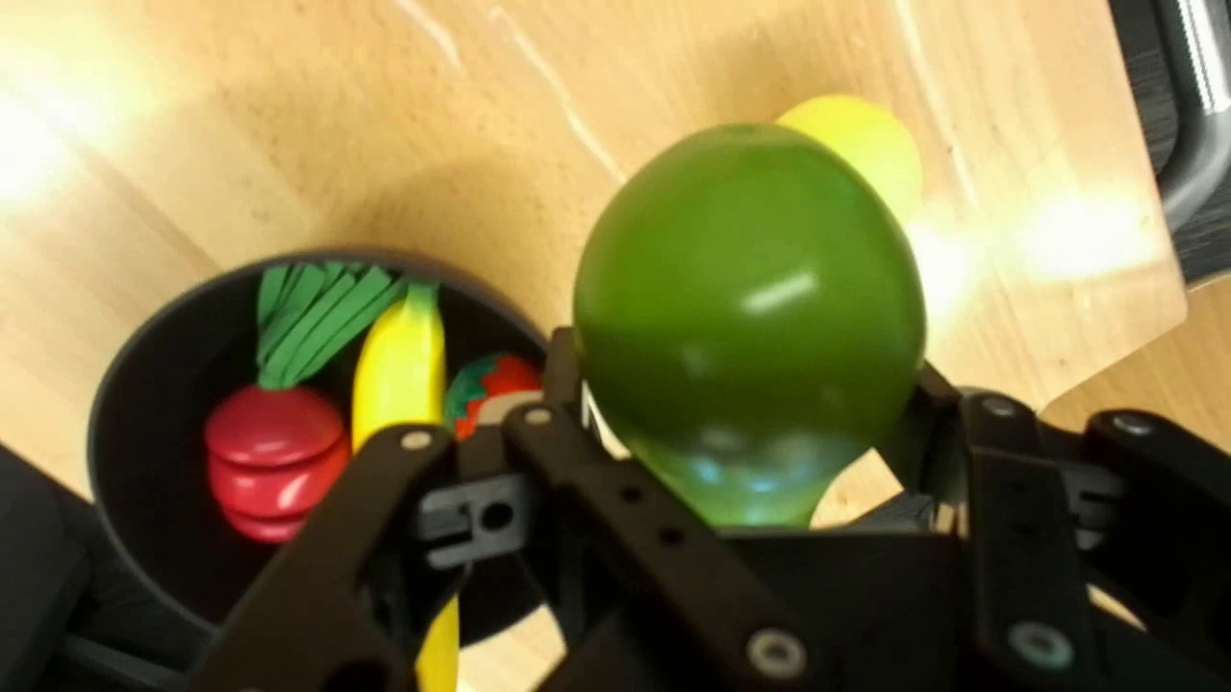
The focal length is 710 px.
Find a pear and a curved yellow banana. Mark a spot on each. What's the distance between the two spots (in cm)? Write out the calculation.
Pear: pixel (750, 289), depth ~ 12.9 cm
Curved yellow banana: pixel (399, 376), depth ~ 25.2 cm
Difference in the image plane ~ 10.4 cm
Depth difference = 25.2 - 12.9 = 12.3 cm
Total distance = sqrt(difference in the image plane**2 + depth difference**2) = sqrt(10.4**2 + 12.3**2) = 16.1 cm
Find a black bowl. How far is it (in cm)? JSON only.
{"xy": [160, 413], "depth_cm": 24.9}
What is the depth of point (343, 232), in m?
0.271
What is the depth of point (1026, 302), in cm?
33.1
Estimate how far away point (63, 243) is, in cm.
26.0
